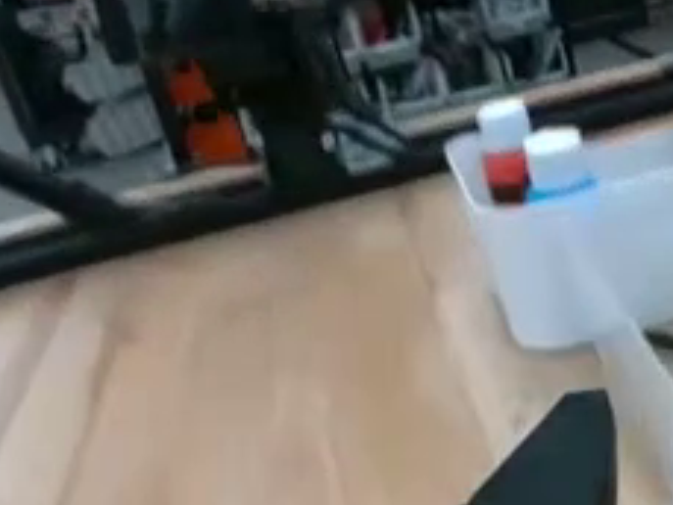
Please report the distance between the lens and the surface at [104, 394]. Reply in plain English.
Looking through the camera, the surface at [104, 394] is about 0.562 metres away.
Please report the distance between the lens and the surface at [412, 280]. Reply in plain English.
Looking through the camera, the surface at [412, 280] is about 0.590 metres away.
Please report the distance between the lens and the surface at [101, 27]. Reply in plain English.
Looking through the camera, the surface at [101, 27] is about 0.587 metres away.
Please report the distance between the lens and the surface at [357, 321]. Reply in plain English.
Looking through the camera, the surface at [357, 321] is about 0.559 metres away.
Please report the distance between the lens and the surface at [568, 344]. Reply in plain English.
Looking through the camera, the surface at [568, 344] is about 0.457 metres away.
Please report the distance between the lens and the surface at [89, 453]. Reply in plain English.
Looking through the camera, the surface at [89, 453] is about 0.504 metres away.
